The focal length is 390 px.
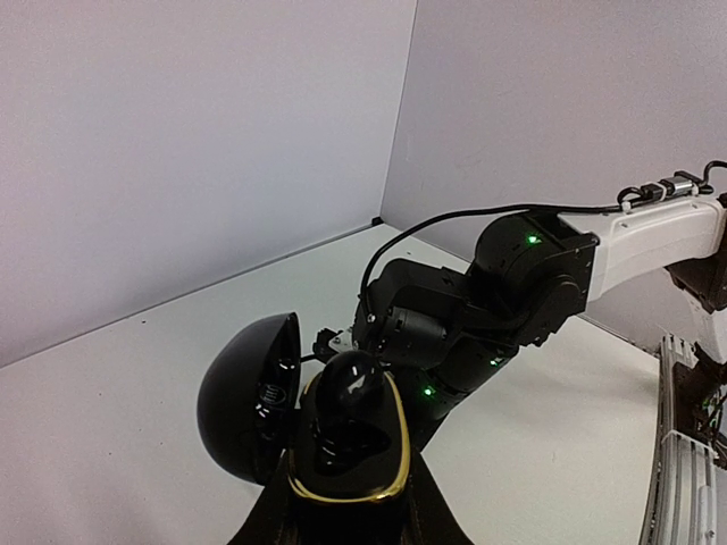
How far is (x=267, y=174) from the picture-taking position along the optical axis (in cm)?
64.3

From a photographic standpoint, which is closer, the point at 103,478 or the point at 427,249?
the point at 103,478

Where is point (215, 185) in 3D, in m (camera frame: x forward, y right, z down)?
(0.568, -0.214, -0.124)

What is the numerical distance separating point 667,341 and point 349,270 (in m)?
0.686

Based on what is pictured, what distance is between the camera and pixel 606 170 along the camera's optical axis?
620mm

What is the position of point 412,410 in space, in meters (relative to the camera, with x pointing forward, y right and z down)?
(0.304, 0.050, 0.121)

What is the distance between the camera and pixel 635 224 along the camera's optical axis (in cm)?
23.7

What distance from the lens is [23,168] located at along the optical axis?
326mm

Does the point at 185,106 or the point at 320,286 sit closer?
the point at 185,106

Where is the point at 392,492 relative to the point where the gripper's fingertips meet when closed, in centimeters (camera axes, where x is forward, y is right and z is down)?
(-2.7, 0.8, -0.9)

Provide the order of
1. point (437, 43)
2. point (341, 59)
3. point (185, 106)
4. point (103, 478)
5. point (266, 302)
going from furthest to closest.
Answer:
point (437, 43)
point (341, 59)
point (266, 302)
point (185, 106)
point (103, 478)

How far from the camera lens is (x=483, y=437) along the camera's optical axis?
0.412m

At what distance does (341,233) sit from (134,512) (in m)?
0.718

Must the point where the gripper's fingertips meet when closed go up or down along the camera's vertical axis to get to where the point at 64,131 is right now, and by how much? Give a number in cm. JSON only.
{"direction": "up", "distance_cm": 21.2}

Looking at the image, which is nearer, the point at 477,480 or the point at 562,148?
the point at 477,480

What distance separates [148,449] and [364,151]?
705mm

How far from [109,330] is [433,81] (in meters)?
0.791

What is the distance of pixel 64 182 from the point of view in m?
0.377

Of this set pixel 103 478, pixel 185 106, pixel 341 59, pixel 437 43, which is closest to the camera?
pixel 103 478

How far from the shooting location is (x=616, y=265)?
0.776 feet

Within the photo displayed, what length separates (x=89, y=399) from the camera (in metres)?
0.363

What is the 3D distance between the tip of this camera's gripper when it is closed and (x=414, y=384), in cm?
21.6

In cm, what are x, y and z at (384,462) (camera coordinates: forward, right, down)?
(7.2, 0.7, 4.1)

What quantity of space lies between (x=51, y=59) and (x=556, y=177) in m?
0.844

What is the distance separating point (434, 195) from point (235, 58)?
0.550 metres

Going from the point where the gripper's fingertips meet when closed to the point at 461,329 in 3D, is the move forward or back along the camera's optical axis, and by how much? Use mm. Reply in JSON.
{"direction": "forward", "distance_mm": 155}

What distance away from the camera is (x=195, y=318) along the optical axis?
53.2 cm
